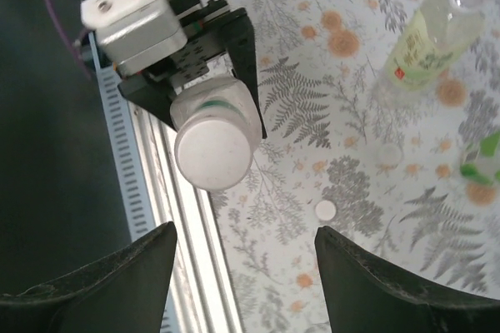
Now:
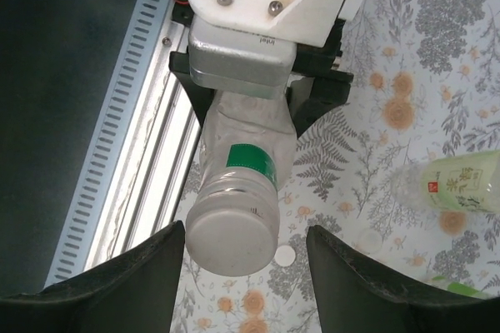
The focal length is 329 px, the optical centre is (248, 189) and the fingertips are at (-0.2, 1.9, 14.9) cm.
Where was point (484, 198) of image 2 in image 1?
[434, 48]
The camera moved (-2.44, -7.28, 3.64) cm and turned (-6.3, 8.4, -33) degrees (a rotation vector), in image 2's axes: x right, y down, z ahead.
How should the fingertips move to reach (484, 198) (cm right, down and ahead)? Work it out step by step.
In image 1: (434, 48)
Lens distortion: small
Corrected for the turn = (434, 48) rotated by (6.3, -8.4, 33) degrees = (435, 127)
Parallax in y = 127 − 198 = -71 px
Pixels from centre = 127 − 189 = -62 px
Depth = (focal length × move down − pixels from centre × move ahead) ÷ parallax = (329 × (-7.28) − (-62) × 3.64) ÷ (-71) = (-2395.12 − (-225.68)) ÷ (-71) = -2169.44 ÷ (-71) = 30.6 cm
Right of the camera ≈ 22.3 cm
Down from the camera ≈ 0.9 cm
Offset = (right, down, depth) − fingertips = (22.3, 0.9, 30.6) − (-0.2, 1.9, 14.9) = (22.5, -1.0, 15.7) cm
Between the fingers? no
